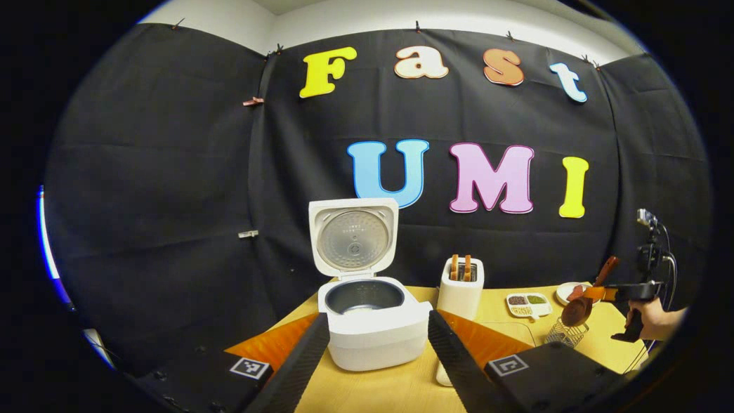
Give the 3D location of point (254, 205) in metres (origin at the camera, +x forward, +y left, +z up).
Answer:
(0.993, 0.544, 0.009)

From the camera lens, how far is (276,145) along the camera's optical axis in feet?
3.239

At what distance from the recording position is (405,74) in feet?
2.623

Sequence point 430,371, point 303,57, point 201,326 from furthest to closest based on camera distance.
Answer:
point 303,57
point 201,326
point 430,371

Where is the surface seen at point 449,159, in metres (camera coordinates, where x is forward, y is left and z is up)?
(0.815, -0.321, 0.208)

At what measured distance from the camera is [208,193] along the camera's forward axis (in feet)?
2.573

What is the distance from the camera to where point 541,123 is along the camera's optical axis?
2.198 feet

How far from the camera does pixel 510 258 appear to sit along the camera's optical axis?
0.784 meters

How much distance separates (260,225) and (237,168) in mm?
330

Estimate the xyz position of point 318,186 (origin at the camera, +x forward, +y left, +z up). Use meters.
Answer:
(0.966, 0.213, 0.100)

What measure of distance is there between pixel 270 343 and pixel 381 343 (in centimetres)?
35.1

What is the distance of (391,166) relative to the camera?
2.891 ft

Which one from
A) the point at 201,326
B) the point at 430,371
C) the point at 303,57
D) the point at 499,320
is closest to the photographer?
the point at 430,371

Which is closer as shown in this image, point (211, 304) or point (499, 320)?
point (499, 320)

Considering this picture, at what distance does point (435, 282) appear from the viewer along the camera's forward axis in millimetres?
896

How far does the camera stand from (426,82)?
782 mm

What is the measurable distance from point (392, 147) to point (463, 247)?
1.791 ft

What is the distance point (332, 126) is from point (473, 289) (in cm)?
88.3

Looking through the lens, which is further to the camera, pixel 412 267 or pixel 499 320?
pixel 412 267

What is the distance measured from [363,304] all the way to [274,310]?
715 mm

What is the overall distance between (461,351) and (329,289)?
0.550m

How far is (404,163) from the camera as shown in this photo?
865mm

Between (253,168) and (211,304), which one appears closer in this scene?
(211,304)
